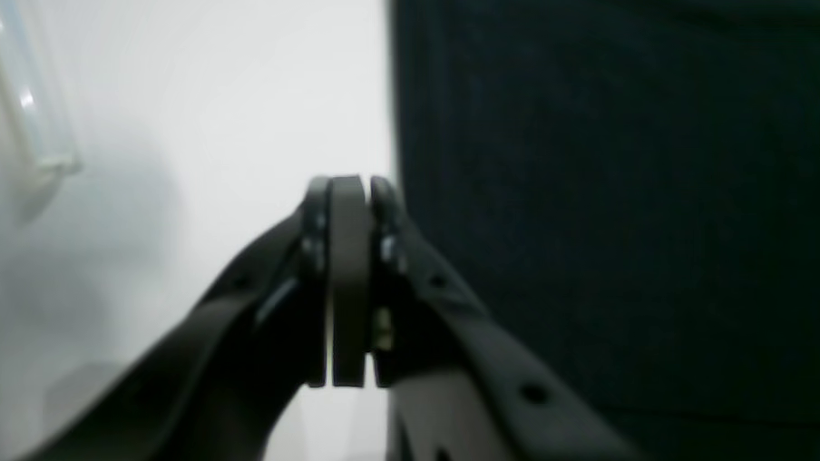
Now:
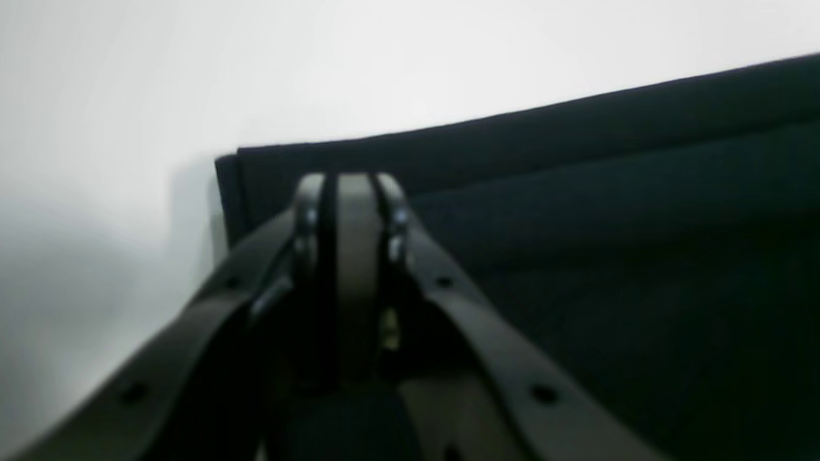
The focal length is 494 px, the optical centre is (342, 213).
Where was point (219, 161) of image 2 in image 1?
hidden
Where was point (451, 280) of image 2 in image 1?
on the gripper
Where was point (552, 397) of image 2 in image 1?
on the gripper
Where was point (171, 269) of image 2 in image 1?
[356, 399]
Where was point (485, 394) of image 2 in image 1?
on the gripper
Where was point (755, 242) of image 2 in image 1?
out of view
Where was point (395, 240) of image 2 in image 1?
on the gripper
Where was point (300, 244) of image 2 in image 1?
on the gripper
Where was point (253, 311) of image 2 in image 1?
on the gripper
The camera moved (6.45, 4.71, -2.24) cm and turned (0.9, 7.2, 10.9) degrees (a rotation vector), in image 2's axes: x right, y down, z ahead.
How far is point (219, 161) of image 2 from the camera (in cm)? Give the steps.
Same point in image 1: hidden, so can't triangulate
Depth by eye ≈ 19.8 cm
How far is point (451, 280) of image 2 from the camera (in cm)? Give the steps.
Same point in image 1: it moves with the camera, so can't triangulate
Depth by eye ≈ 8.7 cm
